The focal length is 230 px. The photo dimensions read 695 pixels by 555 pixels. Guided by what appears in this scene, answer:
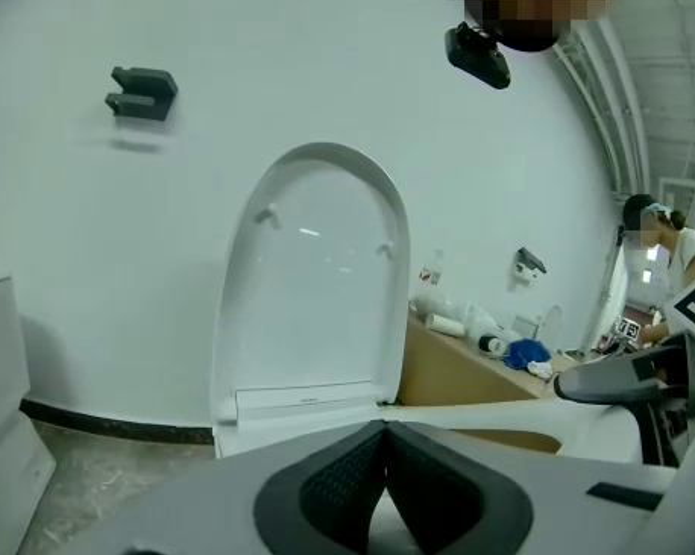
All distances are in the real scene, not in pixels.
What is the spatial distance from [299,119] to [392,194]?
37.8 centimetres

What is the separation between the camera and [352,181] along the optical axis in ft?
1.561

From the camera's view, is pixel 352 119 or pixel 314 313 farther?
pixel 352 119

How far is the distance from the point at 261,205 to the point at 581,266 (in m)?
2.688

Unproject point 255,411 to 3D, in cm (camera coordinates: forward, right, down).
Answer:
(35.4, -16.8, 22.9)

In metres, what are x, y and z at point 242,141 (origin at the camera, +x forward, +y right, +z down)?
(0.573, -0.289, -0.369)

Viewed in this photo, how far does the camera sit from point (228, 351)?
1.196 ft

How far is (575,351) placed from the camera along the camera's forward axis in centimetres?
212.4

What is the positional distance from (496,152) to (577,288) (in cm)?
187.9

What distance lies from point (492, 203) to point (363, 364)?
3.108ft

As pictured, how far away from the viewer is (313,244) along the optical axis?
44.3 cm

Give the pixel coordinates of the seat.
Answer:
(513, 413)

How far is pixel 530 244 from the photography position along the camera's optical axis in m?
1.119

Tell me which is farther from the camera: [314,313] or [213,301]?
[213,301]

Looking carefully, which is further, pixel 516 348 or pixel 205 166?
pixel 205 166

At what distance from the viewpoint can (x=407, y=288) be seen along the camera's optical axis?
19.74 inches

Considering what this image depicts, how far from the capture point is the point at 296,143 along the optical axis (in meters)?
0.623

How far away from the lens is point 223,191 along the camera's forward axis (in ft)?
1.916
